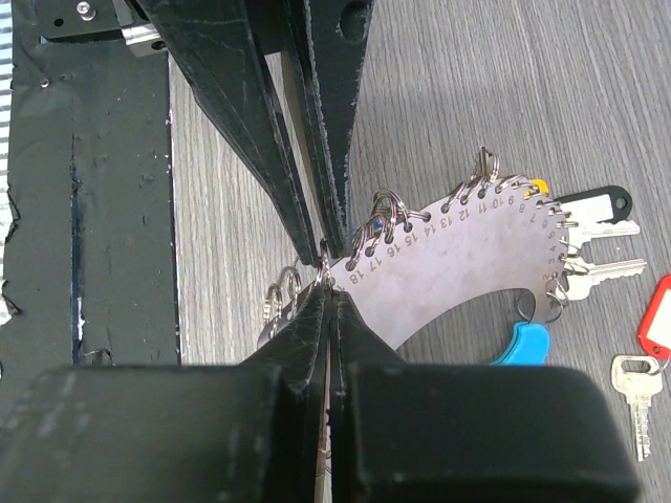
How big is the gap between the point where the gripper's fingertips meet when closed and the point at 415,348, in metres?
0.094

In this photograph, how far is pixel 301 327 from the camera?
104 mm

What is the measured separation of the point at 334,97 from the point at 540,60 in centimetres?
20.0

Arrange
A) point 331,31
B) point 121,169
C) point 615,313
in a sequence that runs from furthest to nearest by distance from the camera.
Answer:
1. point 121,169
2. point 615,313
3. point 331,31

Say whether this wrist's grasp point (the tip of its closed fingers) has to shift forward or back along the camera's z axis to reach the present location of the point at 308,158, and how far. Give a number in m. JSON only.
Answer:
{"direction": "back", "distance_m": 0.029}

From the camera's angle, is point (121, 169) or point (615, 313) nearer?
point (615, 313)

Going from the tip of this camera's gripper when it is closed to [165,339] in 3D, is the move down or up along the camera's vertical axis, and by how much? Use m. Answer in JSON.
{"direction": "down", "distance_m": 0.032}

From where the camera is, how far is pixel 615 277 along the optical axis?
22.3cm

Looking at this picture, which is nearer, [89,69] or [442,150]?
[442,150]

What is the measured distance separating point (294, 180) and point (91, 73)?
22.1 centimetres

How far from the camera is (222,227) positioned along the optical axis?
0.791 feet

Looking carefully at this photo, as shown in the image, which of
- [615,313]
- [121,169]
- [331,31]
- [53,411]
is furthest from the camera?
[121,169]

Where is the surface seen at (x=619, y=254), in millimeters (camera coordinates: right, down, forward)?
(156, 2, 225)

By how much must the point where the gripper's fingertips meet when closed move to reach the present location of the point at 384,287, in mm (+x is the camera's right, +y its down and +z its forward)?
(22, -3, 15)

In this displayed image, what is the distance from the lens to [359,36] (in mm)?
98

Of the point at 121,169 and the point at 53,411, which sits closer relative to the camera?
the point at 53,411

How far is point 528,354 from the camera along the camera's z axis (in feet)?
0.676

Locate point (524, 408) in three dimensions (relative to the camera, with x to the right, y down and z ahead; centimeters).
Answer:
(1.5, 1.2, 3.2)

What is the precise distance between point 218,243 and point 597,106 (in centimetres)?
23.6

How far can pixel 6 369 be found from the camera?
0.234 metres

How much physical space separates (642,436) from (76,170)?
0.353 meters

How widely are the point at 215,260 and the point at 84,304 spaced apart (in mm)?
82

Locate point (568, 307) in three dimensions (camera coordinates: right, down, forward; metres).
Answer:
(0.126, 0.031, 0.222)

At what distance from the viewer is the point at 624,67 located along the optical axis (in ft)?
0.791

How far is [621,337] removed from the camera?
0.715 feet

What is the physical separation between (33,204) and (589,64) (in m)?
0.347

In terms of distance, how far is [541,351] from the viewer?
20.7cm
